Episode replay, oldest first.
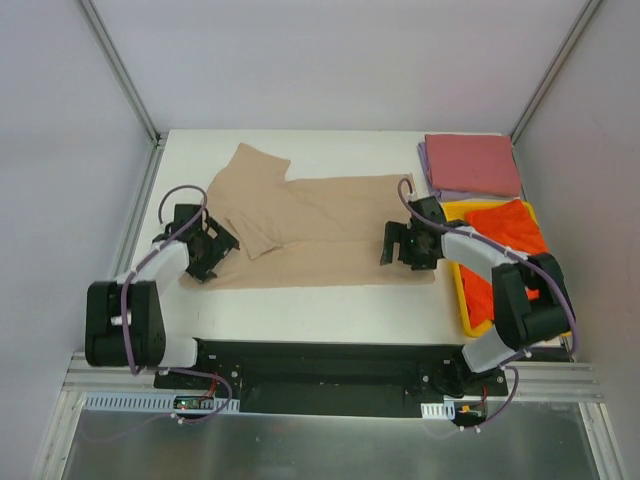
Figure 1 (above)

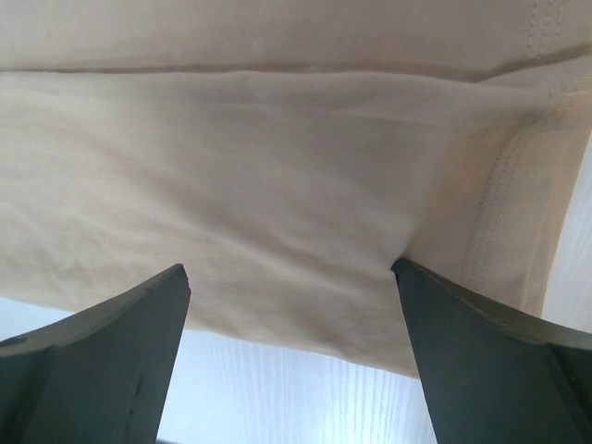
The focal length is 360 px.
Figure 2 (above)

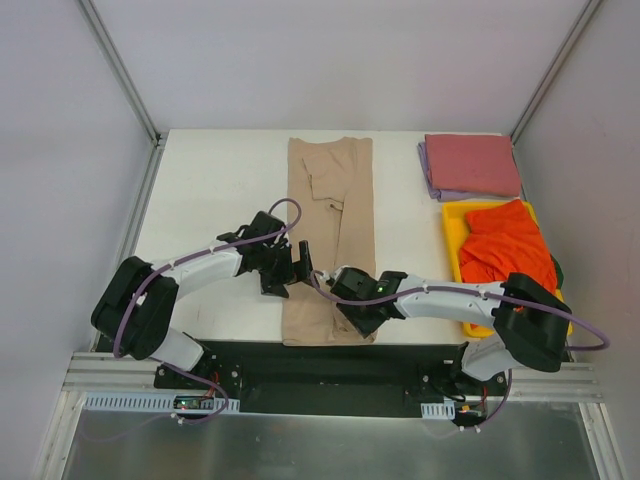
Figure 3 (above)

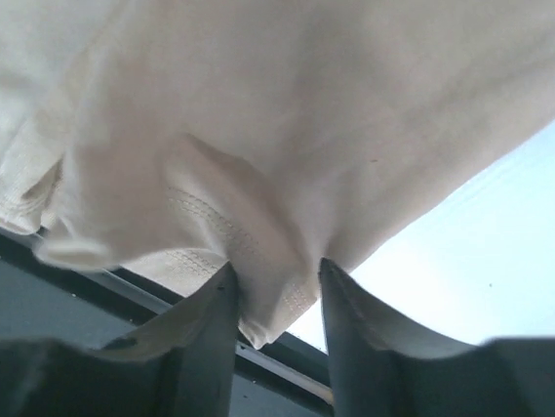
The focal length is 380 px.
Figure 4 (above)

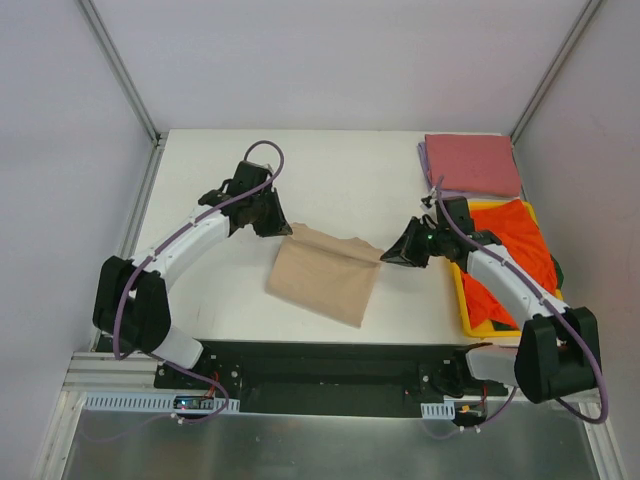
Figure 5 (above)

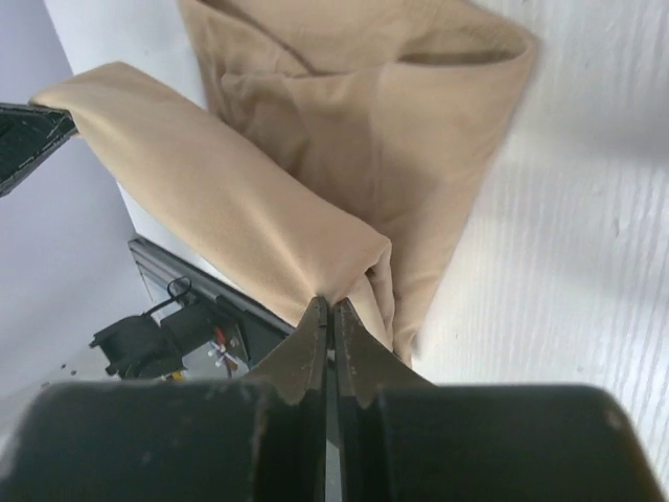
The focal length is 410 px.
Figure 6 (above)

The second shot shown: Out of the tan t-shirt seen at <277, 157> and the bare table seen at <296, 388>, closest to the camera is the tan t-shirt.
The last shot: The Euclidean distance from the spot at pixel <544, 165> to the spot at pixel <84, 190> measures 77.5 cm.
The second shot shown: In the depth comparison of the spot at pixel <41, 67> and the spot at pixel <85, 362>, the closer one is the spot at pixel <85, 362>.
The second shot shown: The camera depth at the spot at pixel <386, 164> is 13.4 cm.
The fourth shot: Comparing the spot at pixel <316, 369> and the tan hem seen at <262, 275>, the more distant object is the spot at pixel <316, 369>.
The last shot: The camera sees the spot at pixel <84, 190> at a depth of 72.5 cm.
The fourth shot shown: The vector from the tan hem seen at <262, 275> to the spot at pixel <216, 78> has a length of 7.4 cm.
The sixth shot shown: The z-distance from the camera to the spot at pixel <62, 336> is 75.6 cm.
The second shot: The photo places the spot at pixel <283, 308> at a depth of 17.8 cm.
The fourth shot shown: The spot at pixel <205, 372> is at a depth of 8.0 cm.
